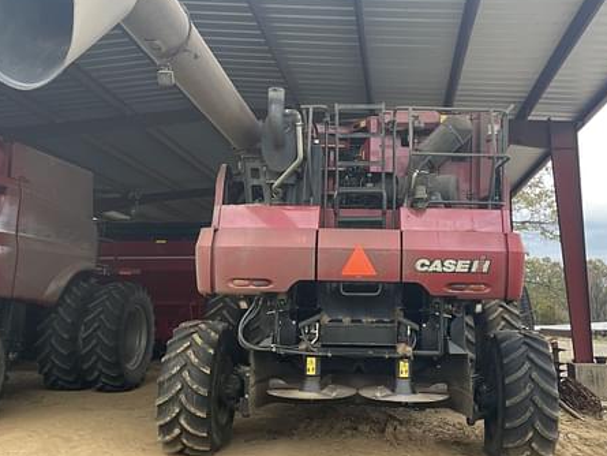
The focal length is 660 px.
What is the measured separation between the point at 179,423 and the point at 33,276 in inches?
152

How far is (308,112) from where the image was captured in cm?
604

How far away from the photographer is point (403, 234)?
5345mm

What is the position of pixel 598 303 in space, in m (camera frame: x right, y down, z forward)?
(23.99, 6.17, 52.90)

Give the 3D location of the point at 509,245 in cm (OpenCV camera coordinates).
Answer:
(164, 14, 522)

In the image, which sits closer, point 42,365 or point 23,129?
point 42,365

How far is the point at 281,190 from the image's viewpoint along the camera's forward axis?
6.15 metres

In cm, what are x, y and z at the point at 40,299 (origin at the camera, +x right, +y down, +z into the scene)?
(-337, 92, 875)

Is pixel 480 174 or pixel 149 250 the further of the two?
pixel 149 250

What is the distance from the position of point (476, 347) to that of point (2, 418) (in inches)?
202

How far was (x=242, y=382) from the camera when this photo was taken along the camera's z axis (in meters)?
6.07

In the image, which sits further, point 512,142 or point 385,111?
point 512,142

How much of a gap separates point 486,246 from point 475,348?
1426 mm

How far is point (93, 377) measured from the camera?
9.04 meters

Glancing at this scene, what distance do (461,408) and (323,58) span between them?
5.85 metres

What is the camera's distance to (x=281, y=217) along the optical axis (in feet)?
17.9

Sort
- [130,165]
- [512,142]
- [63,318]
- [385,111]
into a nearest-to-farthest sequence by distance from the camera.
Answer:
[385,111]
[63,318]
[512,142]
[130,165]

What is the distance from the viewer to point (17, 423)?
23.5 feet

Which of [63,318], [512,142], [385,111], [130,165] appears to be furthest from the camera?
[130,165]

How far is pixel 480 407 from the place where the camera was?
5987 mm

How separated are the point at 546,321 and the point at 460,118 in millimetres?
38799

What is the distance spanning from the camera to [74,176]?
9.62 meters

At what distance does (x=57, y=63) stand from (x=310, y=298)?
323 cm
